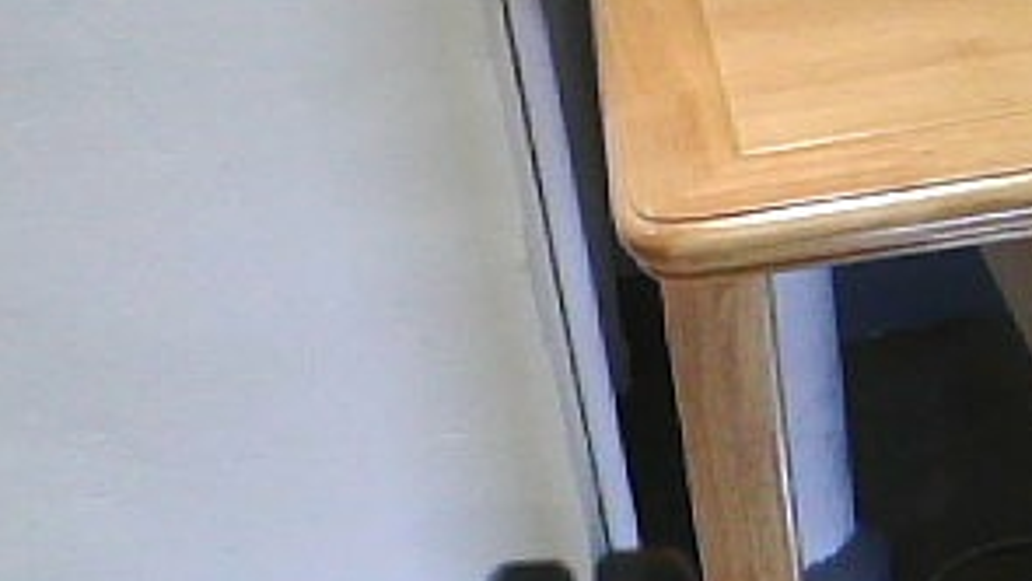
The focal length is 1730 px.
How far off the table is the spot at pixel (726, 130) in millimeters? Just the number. 0
